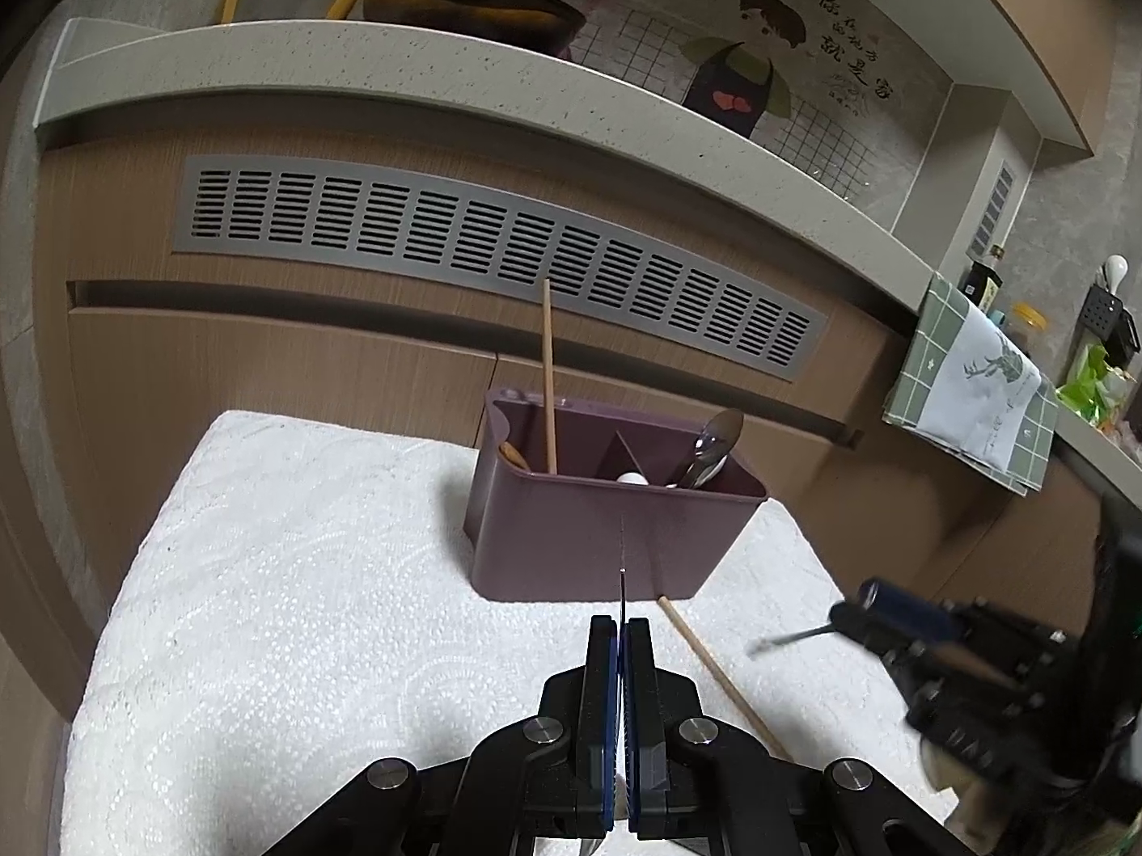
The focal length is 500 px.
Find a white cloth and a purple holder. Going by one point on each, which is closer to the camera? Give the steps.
White cloth: pixel (984, 385), depth ≈ 52.5 cm
Purple holder: pixel (543, 534), depth ≈ 28.2 cm
Comparison: 28.2 < 52.5
Closer: purple holder
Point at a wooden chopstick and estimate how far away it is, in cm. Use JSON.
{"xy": [665, 604], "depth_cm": 36.0}
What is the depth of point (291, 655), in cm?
21.6
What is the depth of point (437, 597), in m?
0.291
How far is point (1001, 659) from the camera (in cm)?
18.1
